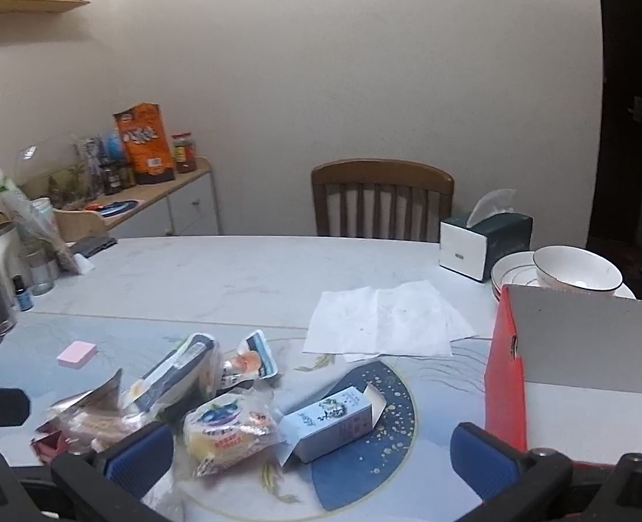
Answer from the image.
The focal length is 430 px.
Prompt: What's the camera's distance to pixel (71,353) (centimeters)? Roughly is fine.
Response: Maybe 49 cm.

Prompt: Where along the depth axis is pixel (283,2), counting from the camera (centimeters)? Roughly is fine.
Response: That's 120 cm.

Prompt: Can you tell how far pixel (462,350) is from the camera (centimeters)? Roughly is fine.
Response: Roughly 46 cm.

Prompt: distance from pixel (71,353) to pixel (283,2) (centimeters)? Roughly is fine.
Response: Somewhere around 120 cm.

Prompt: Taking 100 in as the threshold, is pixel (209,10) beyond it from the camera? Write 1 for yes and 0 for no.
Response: 0

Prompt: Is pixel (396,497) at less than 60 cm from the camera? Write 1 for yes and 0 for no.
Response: 1

